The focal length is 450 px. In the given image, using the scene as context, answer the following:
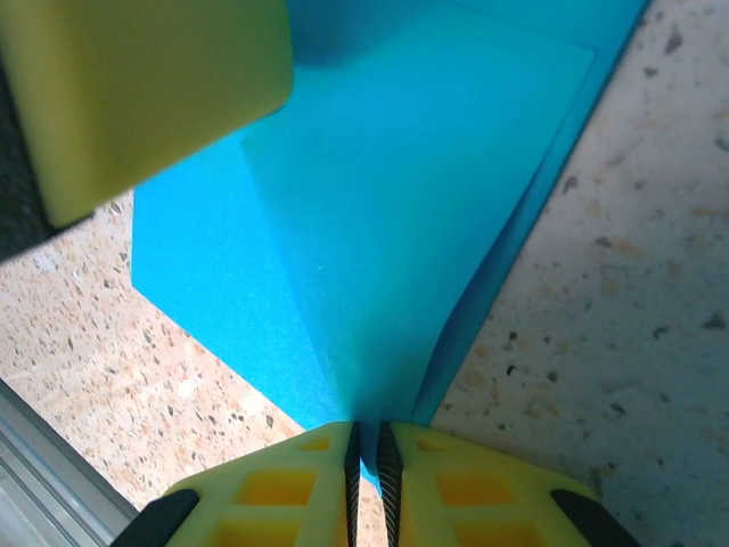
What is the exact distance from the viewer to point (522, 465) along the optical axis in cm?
6.9

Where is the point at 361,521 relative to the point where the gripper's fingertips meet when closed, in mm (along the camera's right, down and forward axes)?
(-2, 23, 12)

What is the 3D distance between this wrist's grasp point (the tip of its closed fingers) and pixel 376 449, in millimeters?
2

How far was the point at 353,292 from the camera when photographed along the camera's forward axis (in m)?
0.09

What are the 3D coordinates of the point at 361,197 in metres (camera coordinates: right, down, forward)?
(-0.001, -0.014, 0.079)

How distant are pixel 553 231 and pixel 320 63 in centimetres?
4.7

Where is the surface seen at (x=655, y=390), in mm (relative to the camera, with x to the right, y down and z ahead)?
(41, 16, 62)

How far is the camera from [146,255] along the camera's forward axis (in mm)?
123

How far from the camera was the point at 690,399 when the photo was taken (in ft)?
0.20

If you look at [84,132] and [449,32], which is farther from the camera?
[449,32]

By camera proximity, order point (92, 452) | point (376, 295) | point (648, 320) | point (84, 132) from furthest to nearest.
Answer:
point (92, 452) → point (376, 295) → point (648, 320) → point (84, 132)

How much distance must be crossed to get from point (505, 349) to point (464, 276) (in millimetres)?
14

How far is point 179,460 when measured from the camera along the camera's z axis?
14.8 centimetres

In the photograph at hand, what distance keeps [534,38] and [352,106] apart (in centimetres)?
3.0

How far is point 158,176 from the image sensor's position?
11.0cm

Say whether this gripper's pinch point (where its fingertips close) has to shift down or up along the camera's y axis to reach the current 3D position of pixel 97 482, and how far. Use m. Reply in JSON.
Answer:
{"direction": "down", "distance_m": 0.066}

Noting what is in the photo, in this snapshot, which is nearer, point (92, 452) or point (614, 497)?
point (614, 497)

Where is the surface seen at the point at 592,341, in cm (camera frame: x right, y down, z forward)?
(3.3, 0.9, 6.5)

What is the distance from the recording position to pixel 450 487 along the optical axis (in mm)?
69

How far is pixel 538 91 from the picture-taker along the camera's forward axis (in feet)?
0.19

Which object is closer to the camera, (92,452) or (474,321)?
(474,321)

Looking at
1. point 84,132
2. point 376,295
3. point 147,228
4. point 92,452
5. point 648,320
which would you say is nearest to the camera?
point 84,132

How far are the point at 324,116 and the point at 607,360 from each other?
60 mm

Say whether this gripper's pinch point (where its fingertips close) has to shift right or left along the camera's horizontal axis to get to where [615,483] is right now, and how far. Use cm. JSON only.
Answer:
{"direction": "right", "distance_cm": 3.8}

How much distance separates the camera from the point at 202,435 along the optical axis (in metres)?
0.14

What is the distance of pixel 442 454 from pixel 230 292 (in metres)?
0.06
